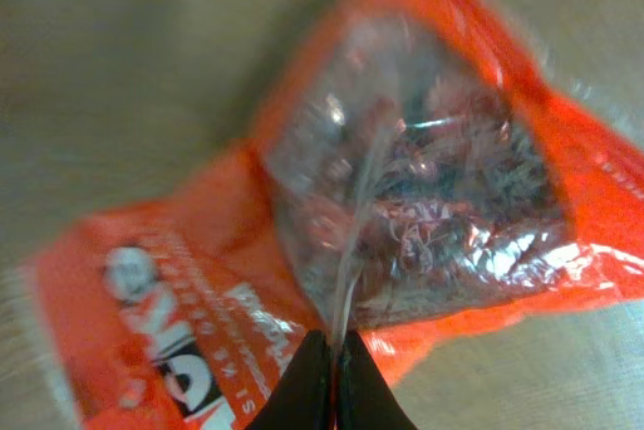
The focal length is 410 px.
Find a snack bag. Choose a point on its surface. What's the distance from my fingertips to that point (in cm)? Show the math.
Where the fingertips would meet: at (329, 352), depth ~ 9.5 cm
Snack bag: at (427, 196), depth ~ 12.8 cm
Forward = object depth - fingertip depth = 12.8 - 9.5 = 3.3 cm
Right of the fingertips ~ 3.1 cm
Down from the fingertips ~ -3.7 cm
Total distance = sqrt(forward**2 + right**2 + down**2) = sqrt(3.3**2 + 3.1**2 + (-3.7)**2) = 5.8 cm
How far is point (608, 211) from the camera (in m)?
0.116
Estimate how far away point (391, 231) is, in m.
0.130
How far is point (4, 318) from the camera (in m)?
0.198
